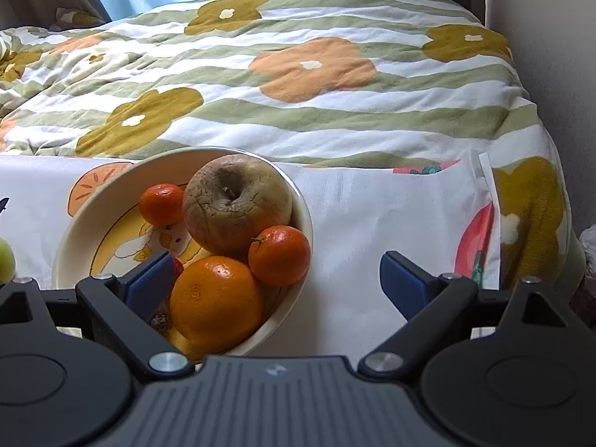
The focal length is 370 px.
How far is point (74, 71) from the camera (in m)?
1.019
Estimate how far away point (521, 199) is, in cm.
43.4
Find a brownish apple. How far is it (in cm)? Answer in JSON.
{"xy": [238, 196], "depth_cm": 23.0}
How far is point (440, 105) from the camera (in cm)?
61.7
